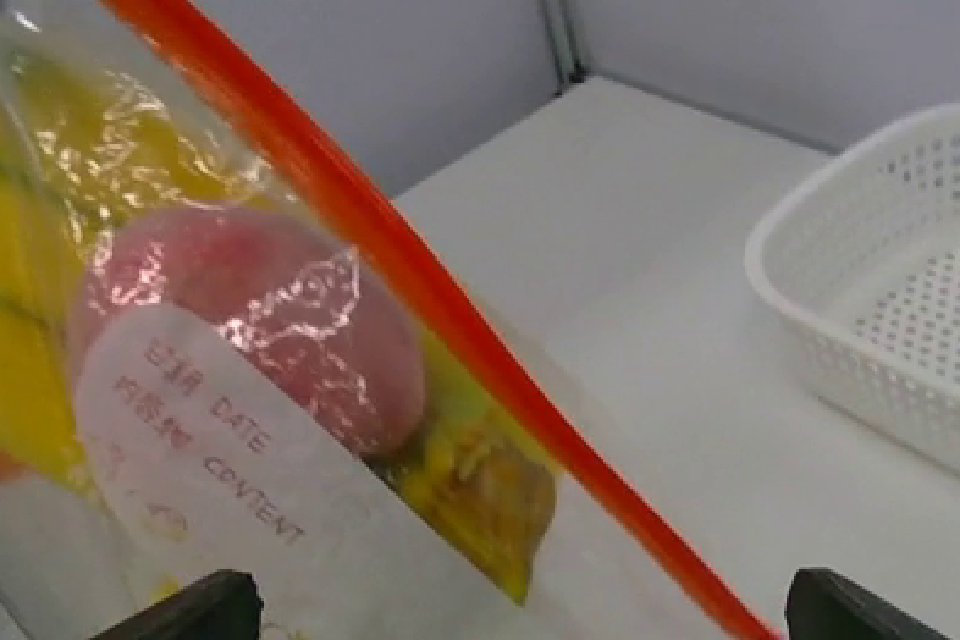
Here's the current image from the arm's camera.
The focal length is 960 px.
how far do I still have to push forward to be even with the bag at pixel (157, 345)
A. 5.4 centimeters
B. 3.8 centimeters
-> A
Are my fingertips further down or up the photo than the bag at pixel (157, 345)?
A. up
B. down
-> B
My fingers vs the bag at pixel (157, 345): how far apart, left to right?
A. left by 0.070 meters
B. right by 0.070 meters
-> A
